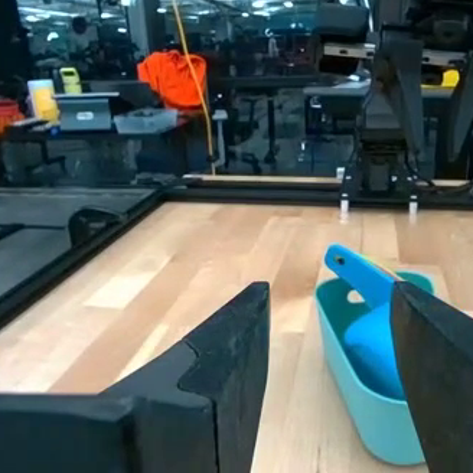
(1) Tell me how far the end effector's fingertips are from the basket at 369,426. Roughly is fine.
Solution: 8 inches.
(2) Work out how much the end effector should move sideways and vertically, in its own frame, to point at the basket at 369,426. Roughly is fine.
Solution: 2 inches to the right, 6 inches down.
